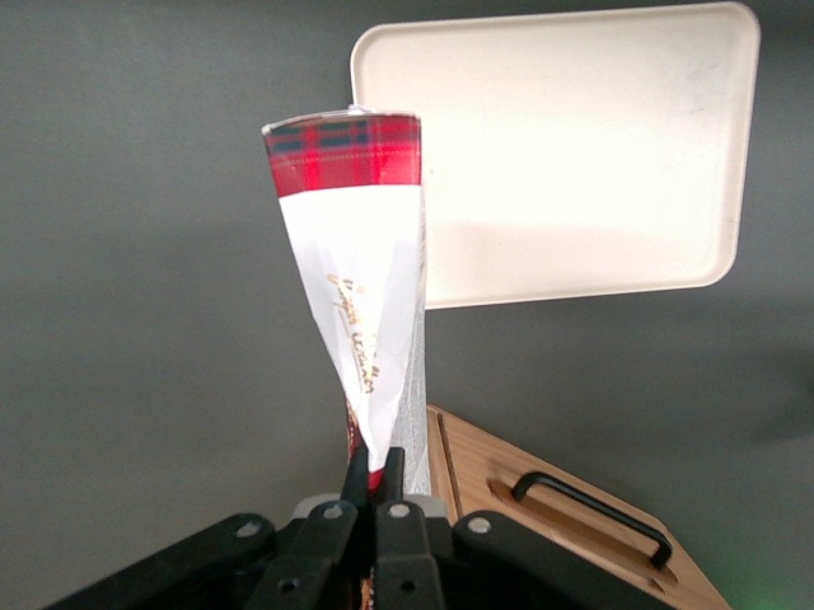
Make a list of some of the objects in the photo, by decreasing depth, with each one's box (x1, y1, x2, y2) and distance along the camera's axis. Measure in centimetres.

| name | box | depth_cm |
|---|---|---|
| white plastic tray | [351, 3, 759, 308] | 48.3 |
| wooden box | [427, 405, 730, 610] | 45.1 |

